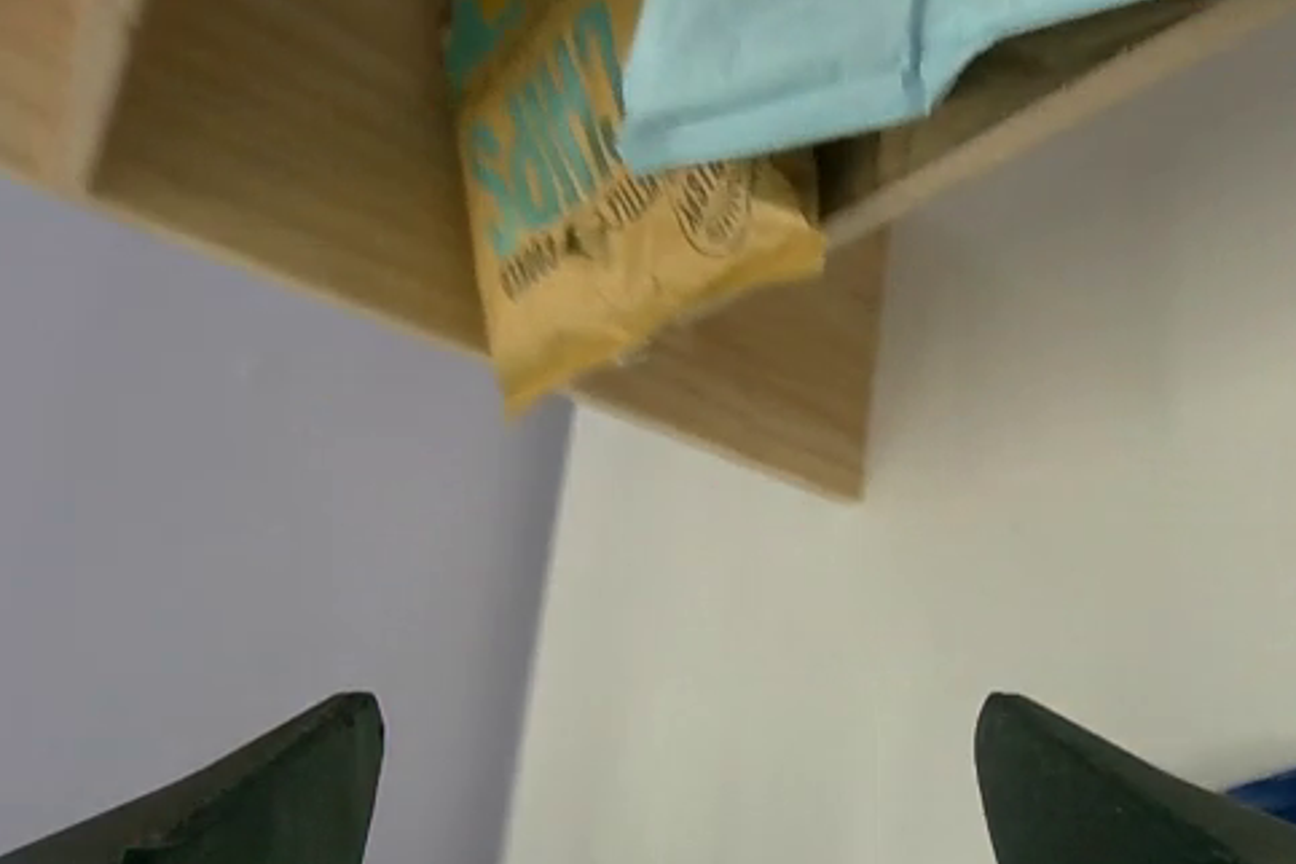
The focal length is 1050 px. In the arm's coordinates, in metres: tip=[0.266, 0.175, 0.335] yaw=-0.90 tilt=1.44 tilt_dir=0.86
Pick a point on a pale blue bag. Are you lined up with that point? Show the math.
Pale blue bag: pixel (892, 17)
Where the gripper would land if lowered vertically: right of the image
Gap right in the image ≈ 0.011 m, after correcting for the viewing angle (in raw pixels, the point is left of the landing spot)
Gap up in the image ≈ 0.189 m
Image right, in the arm's axes = (cos(yaw), sin(yaw)) = (cos(-0.90), sin(-0.90)) = (0.622, -0.783)
Image up, in the arm's axes = (-sin(yaw), cos(yaw)) = (0.783, 0.622)
Move = gap right * image right + gap up * image up = 0.011 * (0.622, -0.783) + 0.189 * (0.783, 0.622) = (0.155, 0.109) m
New position = tip + move = (0.266, 0.175) + (0.155, 0.109) = (0.421, 0.284) m
Distance to move = sqrt(0.155^2 + 0.109^2) = 0.189 m
Lined up (within 0.02 m)? 0.189 >= 0.02, so no
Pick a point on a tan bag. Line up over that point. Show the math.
Tan bag: pixel (613, 218)
Where the gripper would land if lowered vertically: right of the image
Gap right in the image ≈ -0.125 m
Gap up in the image ≈ 0.237 m
Image right, in the arm's axes = (cos(yaw), sin(yaw)) = (cos(-0.90), sin(-0.90)) = (0.622, -0.783)
Image up, in the arm's axes = (-sin(yaw), cos(yaw)) = (0.783, 0.622)
Move = gap right * image right + gap up * image up = -0.125 * (0.622, -0.783) + 0.237 * (0.783, 0.622) = (0.108, 0.245) m
New position = tip + move = (0.266, 0.175) + (0.108, 0.245) = (0.374, 0.420) m
Distance to move = sqrt(0.108^2 + 0.245^2) = 0.268 m
Lined up already (within 0.02 m)? 0.268 >= 0.02, so no
